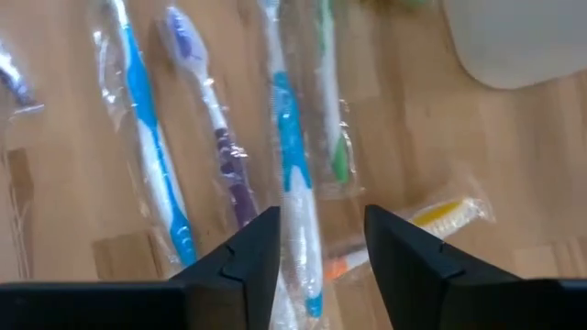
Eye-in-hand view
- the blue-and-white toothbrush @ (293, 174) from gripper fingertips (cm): 4
